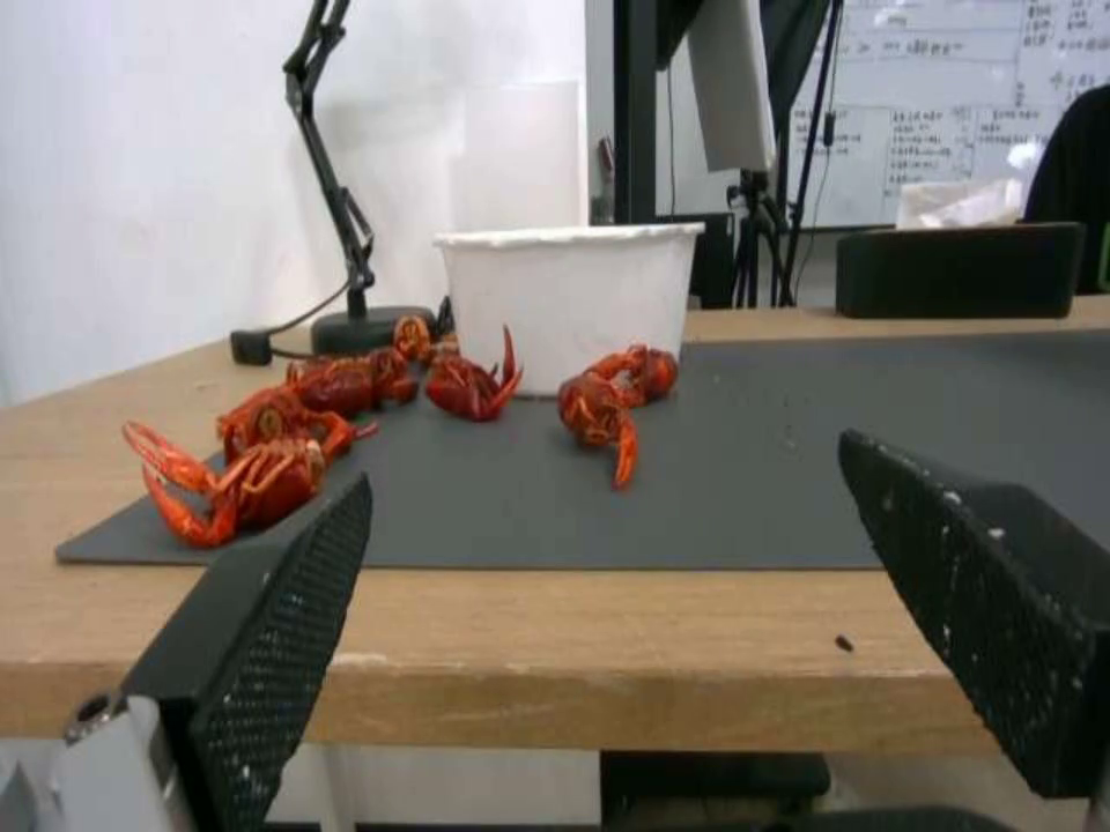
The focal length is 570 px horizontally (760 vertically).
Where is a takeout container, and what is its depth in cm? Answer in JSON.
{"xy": [583, 292], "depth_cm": 38.8}
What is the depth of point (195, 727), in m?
0.065
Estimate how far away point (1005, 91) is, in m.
2.245
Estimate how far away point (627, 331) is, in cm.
40.4
